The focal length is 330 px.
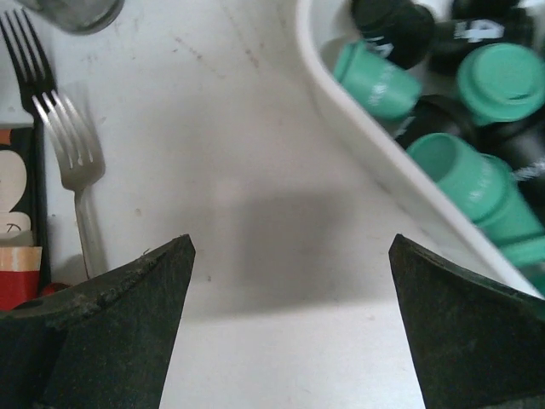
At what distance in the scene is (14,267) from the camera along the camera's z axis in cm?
16.9

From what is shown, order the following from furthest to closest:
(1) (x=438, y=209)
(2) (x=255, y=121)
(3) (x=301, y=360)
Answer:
(2) (x=255, y=121) → (3) (x=301, y=360) → (1) (x=438, y=209)

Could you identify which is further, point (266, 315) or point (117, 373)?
point (266, 315)

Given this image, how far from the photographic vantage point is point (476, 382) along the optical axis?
7.9cm

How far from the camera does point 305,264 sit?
0.180m

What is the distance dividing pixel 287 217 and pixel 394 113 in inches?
3.05

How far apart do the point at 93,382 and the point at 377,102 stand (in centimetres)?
15.7

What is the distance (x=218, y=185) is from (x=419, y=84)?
0.119m

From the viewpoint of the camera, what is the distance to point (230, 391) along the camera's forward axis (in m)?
0.173

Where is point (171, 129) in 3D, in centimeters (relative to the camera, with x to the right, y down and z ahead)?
(-6.1, -4.6, 19.9)

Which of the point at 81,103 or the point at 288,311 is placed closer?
the point at 288,311

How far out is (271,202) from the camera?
0.187m

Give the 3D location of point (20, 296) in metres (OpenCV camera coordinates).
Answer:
(-0.128, 0.046, 0.168)

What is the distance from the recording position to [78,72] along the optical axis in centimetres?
21.0

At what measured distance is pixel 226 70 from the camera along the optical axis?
0.661ft

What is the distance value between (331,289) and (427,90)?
12.2 centimetres

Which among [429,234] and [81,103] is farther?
[81,103]

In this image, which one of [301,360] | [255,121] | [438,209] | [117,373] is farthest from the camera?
[255,121]

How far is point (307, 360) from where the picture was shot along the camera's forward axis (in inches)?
6.79

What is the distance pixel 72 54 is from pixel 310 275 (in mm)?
204

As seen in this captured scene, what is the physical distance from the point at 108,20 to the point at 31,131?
85 millimetres

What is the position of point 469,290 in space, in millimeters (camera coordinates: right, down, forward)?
(51, 22, 85)

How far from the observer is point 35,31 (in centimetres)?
21.1
